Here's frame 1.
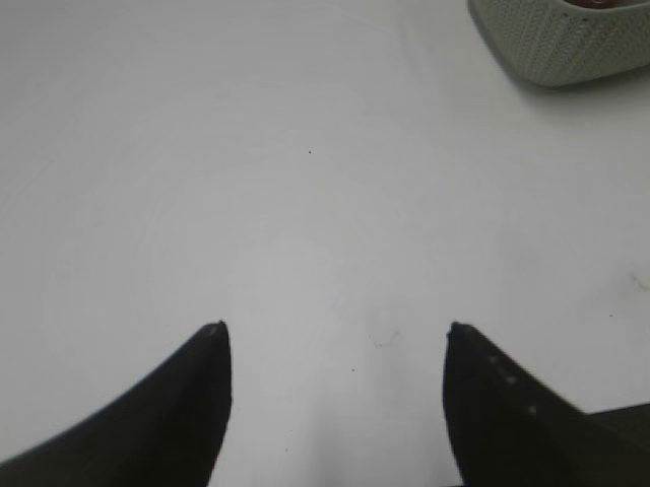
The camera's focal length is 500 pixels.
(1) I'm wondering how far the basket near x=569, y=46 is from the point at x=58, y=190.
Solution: ~35.6 centimetres.
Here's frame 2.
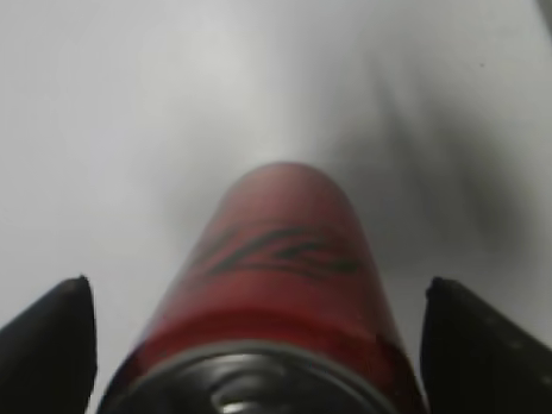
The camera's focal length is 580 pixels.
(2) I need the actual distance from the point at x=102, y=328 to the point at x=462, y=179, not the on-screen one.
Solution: ~15.5 centimetres.
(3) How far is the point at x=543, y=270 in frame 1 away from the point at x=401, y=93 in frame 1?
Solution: ~16.9 centimetres.
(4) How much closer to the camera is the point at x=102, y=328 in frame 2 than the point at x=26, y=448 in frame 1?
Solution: 4.1 centimetres.
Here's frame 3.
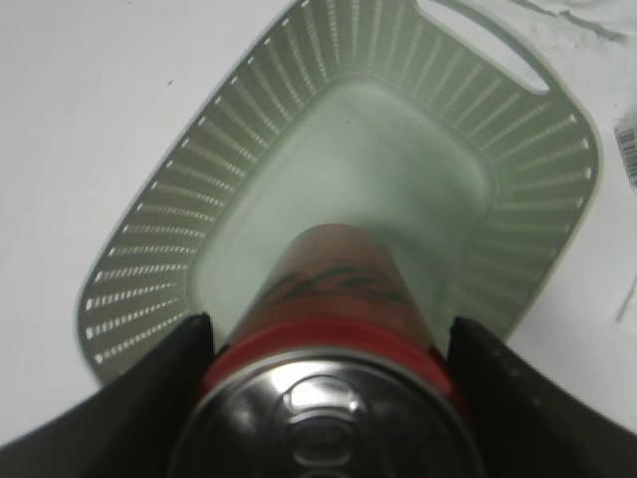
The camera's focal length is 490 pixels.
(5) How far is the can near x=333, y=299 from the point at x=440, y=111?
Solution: ~19.8 centimetres.
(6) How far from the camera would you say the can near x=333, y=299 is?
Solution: ~10.1 centimetres.
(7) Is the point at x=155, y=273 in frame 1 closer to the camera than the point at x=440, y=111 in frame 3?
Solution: No.
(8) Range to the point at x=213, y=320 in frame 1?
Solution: ~31.3 centimetres.
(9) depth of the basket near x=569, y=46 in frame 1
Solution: ~32.8 centimetres.
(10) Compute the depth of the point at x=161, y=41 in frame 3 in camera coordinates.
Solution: ~30.1 centimetres.
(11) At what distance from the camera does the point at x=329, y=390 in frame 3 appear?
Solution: ~8.0 centimetres.
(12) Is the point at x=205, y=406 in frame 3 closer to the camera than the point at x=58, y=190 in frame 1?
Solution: Yes.
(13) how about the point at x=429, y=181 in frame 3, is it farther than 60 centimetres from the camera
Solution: No.
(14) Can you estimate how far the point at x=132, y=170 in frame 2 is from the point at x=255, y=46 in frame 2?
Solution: ~6.8 centimetres.
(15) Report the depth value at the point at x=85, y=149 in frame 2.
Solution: ~22.5 centimetres.
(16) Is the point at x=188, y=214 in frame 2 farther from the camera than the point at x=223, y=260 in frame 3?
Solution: No.
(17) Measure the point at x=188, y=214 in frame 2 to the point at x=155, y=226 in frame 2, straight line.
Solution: ~1.4 centimetres.
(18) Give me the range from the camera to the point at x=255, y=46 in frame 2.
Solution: ~21.8 centimetres.
